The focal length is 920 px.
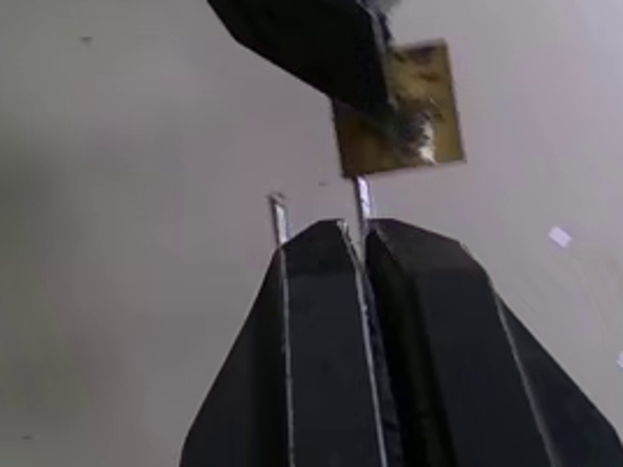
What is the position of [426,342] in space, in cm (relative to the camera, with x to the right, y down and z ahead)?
(0.9, 0.8, 7.2)

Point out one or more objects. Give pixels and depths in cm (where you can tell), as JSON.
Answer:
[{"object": "shackle", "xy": [363, 200]}, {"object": "padlock", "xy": [398, 110], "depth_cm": 15.8}]

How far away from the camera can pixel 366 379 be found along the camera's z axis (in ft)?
0.228

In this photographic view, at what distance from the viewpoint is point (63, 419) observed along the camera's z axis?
18.0 centimetres

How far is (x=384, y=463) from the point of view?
64mm

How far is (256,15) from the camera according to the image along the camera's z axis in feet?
0.504

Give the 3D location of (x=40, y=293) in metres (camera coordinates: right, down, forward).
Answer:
(-0.057, 0.013, 0.191)

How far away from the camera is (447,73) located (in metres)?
0.162

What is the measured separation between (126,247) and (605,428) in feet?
0.478

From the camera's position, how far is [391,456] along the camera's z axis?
0.216 ft

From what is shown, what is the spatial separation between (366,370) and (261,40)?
0.096 metres

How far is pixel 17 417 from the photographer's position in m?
0.178

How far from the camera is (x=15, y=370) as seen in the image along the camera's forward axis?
182 millimetres
